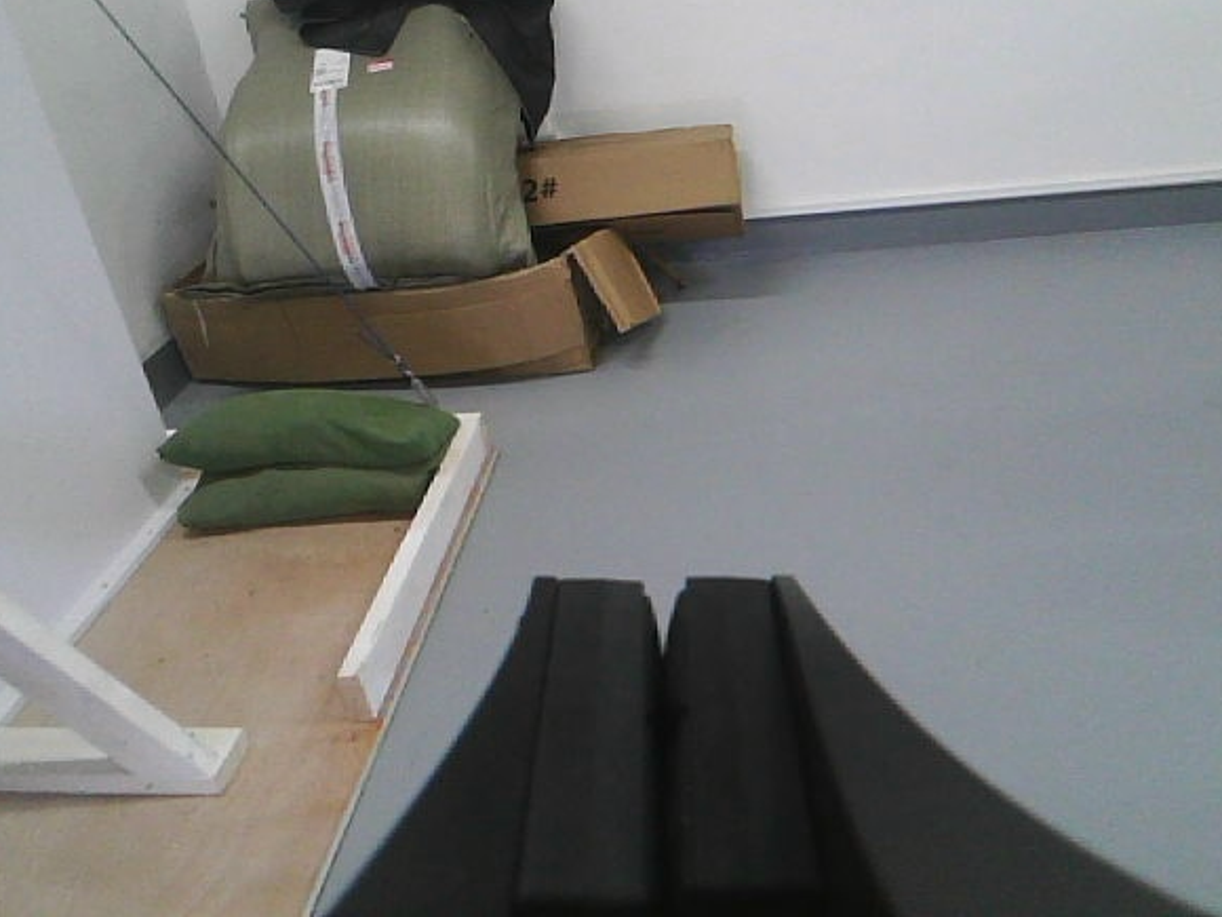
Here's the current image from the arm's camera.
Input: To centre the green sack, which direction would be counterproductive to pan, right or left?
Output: right
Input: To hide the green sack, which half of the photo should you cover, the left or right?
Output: left
